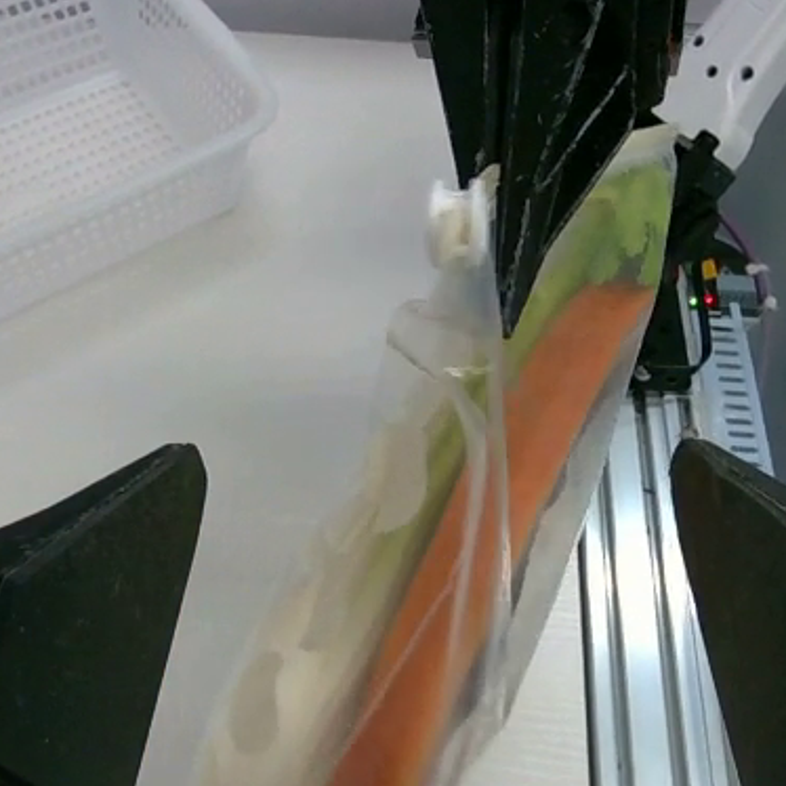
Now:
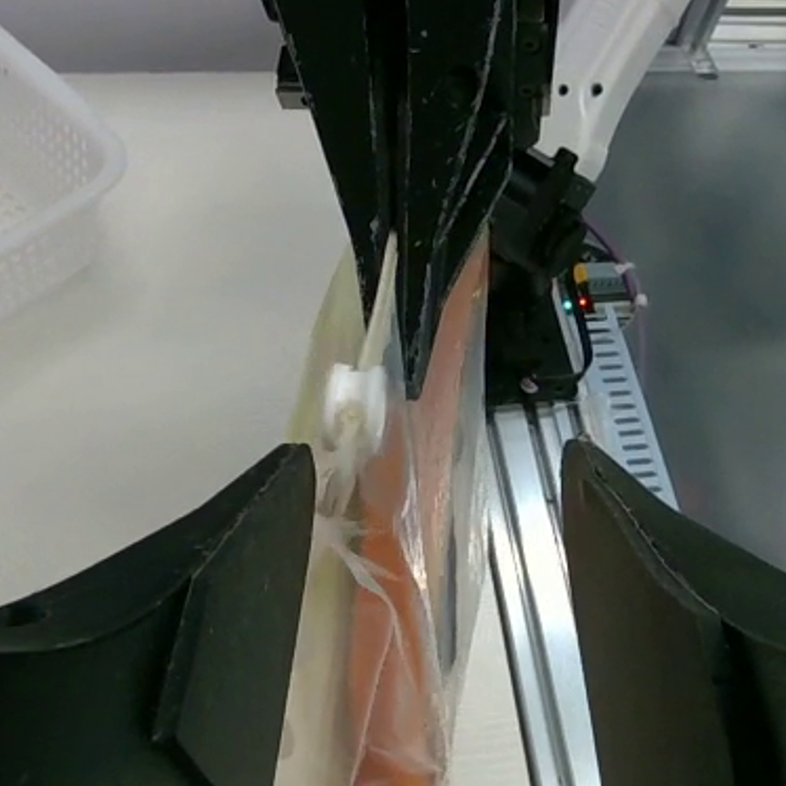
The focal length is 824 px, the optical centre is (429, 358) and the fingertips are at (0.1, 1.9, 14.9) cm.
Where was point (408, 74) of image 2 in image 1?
[523, 8]
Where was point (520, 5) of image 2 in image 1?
out of view
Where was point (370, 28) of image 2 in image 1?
out of view
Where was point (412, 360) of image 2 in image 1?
[505, 294]
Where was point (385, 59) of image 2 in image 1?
out of view
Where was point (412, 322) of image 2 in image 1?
[508, 256]
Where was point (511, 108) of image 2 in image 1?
[634, 61]
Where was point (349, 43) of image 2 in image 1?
out of view
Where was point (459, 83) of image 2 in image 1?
[571, 19]
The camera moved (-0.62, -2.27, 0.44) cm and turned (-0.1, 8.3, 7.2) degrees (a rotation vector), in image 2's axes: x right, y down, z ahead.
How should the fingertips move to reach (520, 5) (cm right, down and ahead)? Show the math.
Same point in image 1: out of view, so can't triangulate
Depth by eye ≈ 20.1 cm
Right of the camera = (x − centre x) × depth ÷ focal length = (520 − 429) × 20.1 ÷ 824 = 2.2 cm
Down from the camera = (y − centre y) × depth ÷ focal length = (5 − 358) × 20.1 ÷ 824 = -8.6 cm
Offset = (right, down, depth) − fingertips = (2.2, -8.6, 20.1) − (0.1, 1.9, 14.9) = (2.1, -10.5, 5.2) cm
Is that point where the fingertips would close? no
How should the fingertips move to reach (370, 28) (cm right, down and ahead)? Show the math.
Same point in image 1: out of view, so can't triangulate
Depth by eye ≈ 17.4 cm
Right of the camera = (x − centre x) × depth ÷ focal length = (370 − 429) × 17.4 ÷ 824 = -1.2 cm
Down from the camera = (y − centre y) × depth ÷ focal length = (28 − 358) × 17.4 ÷ 824 = -7.0 cm
Offset = (right, down, depth) − fingertips = (-1.2, -7.0, 17.4) − (0.1, 1.9, 14.9) = (-1.3, -8.9, 2.5) cm
Is that point where the fingertips would close? no
